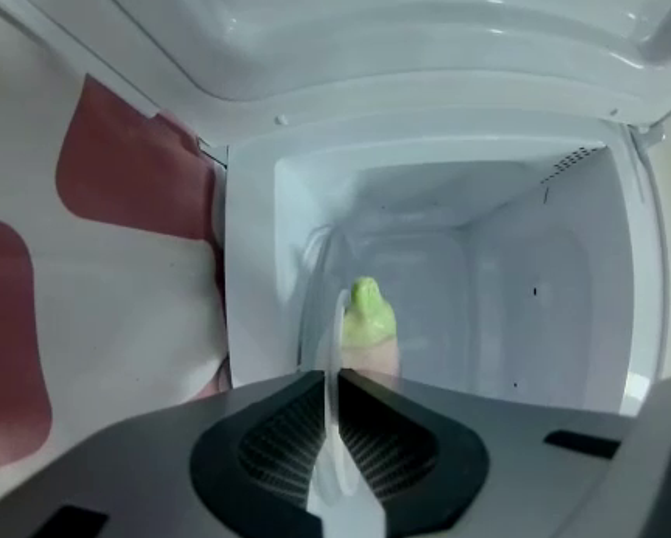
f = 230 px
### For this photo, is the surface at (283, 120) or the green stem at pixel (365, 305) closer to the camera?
The surface at (283, 120).

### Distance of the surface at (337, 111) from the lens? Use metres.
About 0.081 metres.

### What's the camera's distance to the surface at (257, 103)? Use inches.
About 2.9 inches.

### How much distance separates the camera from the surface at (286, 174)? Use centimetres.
About 11.0 centimetres.

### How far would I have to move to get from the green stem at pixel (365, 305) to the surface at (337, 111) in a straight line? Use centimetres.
About 9.3 centimetres.

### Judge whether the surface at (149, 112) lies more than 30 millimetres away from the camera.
Yes.

